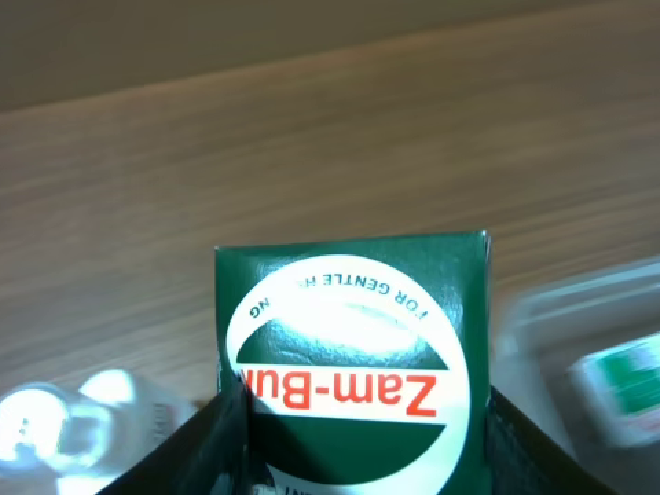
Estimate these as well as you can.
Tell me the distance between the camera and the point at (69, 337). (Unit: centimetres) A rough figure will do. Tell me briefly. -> Roughly 32 centimetres.
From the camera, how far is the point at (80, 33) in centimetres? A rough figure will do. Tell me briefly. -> Looks like 39 centimetres.
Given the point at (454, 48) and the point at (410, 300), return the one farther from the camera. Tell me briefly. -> Farther: the point at (454, 48)
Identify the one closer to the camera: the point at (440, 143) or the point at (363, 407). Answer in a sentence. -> That would be the point at (363, 407).
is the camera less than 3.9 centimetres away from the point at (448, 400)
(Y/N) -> N
